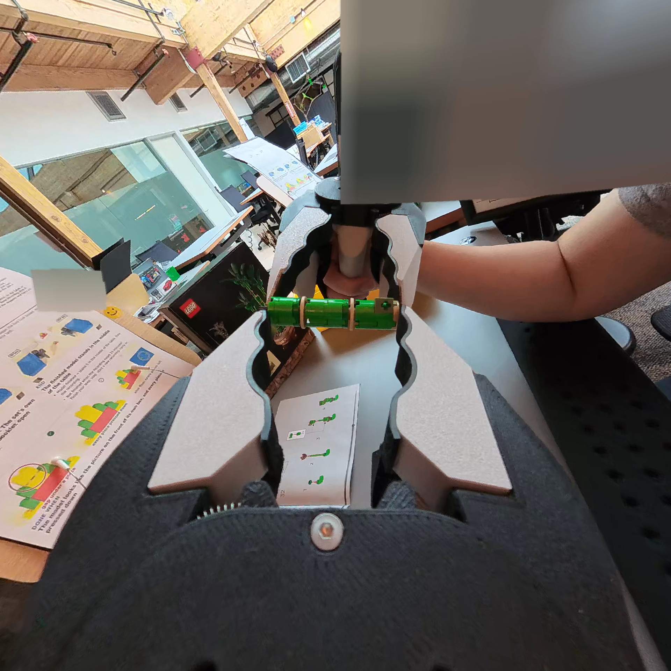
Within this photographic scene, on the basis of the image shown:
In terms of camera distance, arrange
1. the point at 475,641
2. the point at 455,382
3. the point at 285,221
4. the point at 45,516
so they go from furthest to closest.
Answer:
1. the point at 45,516
2. the point at 285,221
3. the point at 455,382
4. the point at 475,641

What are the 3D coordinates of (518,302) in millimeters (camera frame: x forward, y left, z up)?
(322, -209, 37)

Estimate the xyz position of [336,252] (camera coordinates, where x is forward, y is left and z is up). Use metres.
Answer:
(0.249, 0.000, 0.074)

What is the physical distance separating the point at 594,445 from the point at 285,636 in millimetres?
342

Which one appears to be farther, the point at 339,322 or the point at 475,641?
the point at 339,322

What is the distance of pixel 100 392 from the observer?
16.29 inches

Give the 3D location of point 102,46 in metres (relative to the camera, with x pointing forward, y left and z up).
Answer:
(4.227, 3.497, 4.336)

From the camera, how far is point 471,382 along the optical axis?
8.7 cm

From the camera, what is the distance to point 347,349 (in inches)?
22.91

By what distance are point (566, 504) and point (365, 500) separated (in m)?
0.338

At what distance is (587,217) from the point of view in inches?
11.44

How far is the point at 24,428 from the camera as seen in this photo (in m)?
0.345

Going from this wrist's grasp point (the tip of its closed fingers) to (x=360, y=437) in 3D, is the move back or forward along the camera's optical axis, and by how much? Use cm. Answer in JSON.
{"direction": "forward", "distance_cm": 26.6}

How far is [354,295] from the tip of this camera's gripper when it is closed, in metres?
0.111

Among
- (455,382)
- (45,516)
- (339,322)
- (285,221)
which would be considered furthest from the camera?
(45,516)

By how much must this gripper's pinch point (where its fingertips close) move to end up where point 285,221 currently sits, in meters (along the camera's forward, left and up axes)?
(0.051, 0.036, 0.069)

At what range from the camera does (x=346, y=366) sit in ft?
1.798

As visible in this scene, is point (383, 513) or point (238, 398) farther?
point (238, 398)

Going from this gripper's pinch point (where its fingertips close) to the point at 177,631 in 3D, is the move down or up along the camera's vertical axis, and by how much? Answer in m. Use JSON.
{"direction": "down", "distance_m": 0.056}

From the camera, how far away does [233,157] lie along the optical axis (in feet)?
4.425

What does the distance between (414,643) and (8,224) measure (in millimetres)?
5148

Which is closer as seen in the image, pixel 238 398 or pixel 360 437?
pixel 238 398

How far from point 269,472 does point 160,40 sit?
6684 millimetres

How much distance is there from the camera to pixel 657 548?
0.205 metres

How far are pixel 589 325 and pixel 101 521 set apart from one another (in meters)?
0.470

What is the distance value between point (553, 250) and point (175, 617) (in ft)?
1.323

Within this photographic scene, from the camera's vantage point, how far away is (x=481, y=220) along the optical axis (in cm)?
65.4
